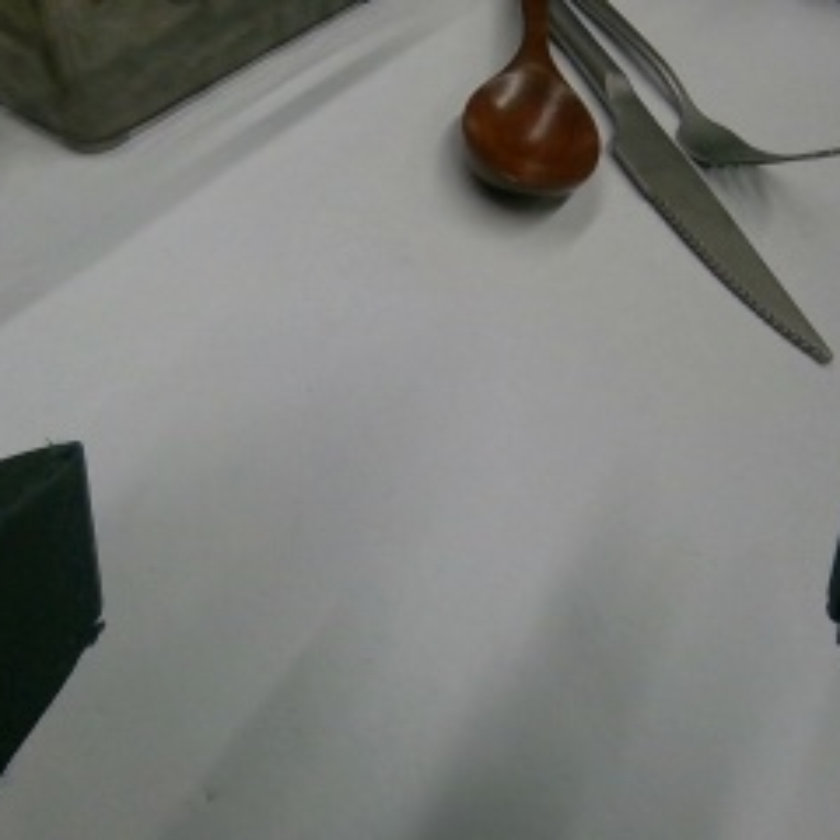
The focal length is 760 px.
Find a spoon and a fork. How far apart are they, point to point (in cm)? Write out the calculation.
Spoon: at (533, 134), depth ≈ 21.6 cm
Fork: at (712, 145), depth ≈ 24.7 cm
Gap in the image plane ≈ 6.5 cm
Depth gap = 24.7 - 21.6 = 3.1 cm
Straight-line distance = sqrt(gap in the image plane^2 + depth gap^2) = sqrt(6.5^2 + 3.1^2) = 7.2 cm
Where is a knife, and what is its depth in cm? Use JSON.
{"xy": [656, 166], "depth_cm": 23.7}
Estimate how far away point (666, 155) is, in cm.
24.1
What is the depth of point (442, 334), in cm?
19.0
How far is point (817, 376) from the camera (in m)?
0.194
